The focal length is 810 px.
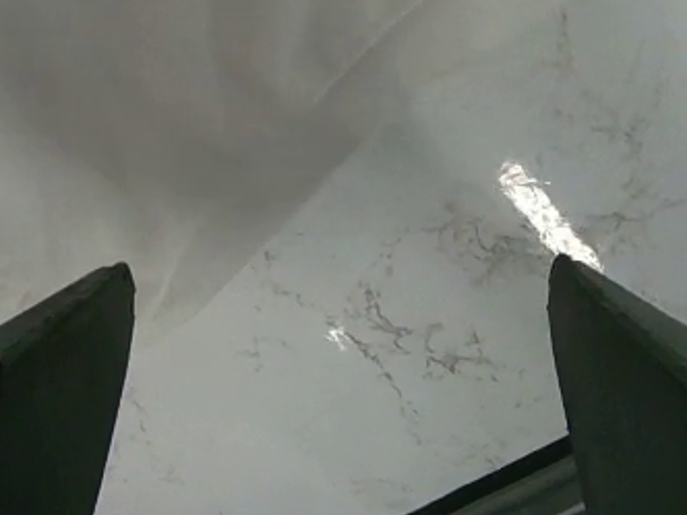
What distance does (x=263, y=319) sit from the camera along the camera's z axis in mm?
214

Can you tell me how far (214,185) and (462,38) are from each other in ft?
0.210

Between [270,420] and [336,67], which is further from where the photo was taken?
[270,420]

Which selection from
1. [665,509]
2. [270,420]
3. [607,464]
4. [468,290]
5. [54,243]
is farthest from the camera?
[270,420]

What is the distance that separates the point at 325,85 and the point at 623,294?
7.7cm

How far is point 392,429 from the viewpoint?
0.251m

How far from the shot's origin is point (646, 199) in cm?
19.9

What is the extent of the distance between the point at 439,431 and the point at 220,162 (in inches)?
4.70

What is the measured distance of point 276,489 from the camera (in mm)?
266

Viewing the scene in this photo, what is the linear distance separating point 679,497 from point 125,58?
0.125 meters

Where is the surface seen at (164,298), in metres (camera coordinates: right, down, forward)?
(-0.045, 0.010, 0.206)

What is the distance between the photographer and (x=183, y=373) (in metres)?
0.225

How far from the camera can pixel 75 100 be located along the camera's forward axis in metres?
0.165

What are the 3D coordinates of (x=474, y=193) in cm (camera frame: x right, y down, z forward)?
(3.1, -1.5, 19.3)

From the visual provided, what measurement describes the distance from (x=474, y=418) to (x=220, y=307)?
90 millimetres

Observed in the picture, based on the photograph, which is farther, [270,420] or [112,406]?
[270,420]

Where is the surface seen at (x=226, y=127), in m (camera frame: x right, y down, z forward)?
(-0.025, -0.028, 0.174)

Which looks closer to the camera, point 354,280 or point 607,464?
point 607,464

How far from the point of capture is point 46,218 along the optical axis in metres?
0.185

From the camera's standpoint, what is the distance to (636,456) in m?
0.105

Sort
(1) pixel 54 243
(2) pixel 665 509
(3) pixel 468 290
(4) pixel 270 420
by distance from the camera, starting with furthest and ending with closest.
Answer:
(4) pixel 270 420 > (3) pixel 468 290 > (1) pixel 54 243 > (2) pixel 665 509

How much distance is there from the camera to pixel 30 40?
0.156 m

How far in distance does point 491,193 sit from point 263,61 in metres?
0.064
